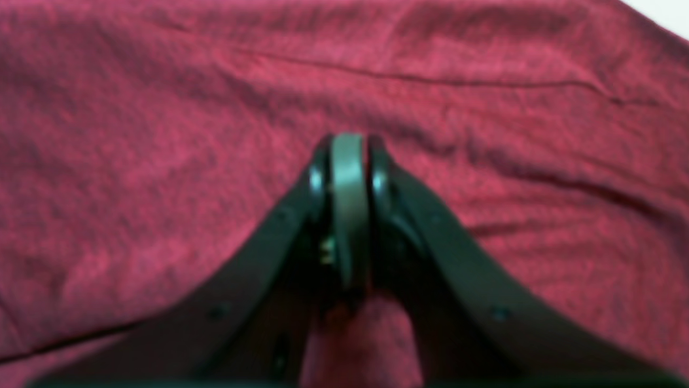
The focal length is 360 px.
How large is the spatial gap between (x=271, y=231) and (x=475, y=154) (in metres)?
0.082

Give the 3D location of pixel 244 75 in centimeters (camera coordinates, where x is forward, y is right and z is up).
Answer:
(12.6, -3.5, 4.1)

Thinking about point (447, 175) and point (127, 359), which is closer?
point (127, 359)

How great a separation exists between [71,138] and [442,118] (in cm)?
12.5

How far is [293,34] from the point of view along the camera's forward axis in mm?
133

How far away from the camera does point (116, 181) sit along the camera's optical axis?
0.119m

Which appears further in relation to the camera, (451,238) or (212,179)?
(212,179)

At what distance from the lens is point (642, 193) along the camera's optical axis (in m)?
0.126

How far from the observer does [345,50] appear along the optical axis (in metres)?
0.134

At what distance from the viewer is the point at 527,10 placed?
139 millimetres

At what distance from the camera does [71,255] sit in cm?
11.5

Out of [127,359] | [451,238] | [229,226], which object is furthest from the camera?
[229,226]

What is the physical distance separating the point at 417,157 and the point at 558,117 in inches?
2.48

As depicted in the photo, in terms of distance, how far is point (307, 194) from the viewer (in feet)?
0.299

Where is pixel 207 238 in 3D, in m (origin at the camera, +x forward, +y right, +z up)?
(0.119, -0.044, -0.014)

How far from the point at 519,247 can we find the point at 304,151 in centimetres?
8.2

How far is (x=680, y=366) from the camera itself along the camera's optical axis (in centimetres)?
11.7

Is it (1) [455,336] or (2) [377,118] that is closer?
(1) [455,336]

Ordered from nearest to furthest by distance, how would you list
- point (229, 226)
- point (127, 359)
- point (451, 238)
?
point (127, 359), point (451, 238), point (229, 226)

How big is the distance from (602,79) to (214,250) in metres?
0.163

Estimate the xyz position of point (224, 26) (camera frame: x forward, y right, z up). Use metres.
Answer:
(0.132, -0.044, 0.061)

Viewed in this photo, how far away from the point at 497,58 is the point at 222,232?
0.401ft

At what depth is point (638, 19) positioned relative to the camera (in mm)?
147
